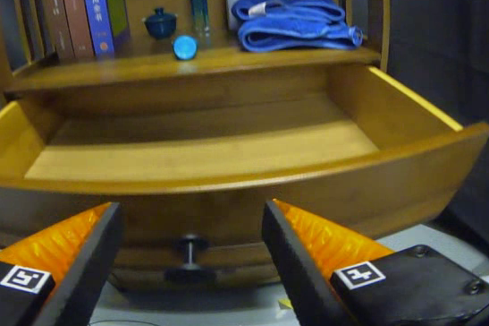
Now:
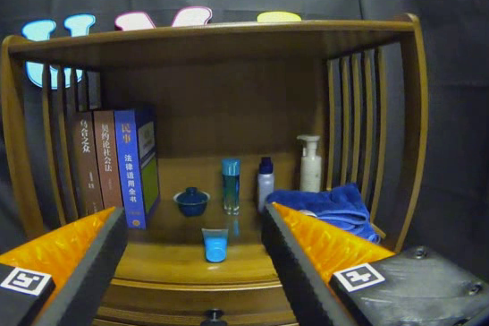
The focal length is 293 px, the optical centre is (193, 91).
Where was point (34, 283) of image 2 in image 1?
on the gripper
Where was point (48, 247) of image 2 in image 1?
on the gripper
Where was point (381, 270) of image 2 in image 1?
on the gripper
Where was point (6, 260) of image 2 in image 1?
on the gripper
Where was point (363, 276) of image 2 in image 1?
on the gripper
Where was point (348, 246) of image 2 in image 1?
on the gripper
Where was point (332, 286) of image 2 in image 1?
on the gripper
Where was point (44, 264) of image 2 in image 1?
on the gripper
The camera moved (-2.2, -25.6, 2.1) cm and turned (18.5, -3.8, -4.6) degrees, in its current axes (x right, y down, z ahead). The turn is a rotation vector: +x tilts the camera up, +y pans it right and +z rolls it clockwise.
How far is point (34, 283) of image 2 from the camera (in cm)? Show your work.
In image 1: it moves with the camera, so can't triangulate
Estimated depth ≈ 5.6 cm
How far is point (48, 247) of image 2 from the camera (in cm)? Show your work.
In image 1: it moves with the camera, so can't triangulate
Estimated depth ≈ 8.8 cm
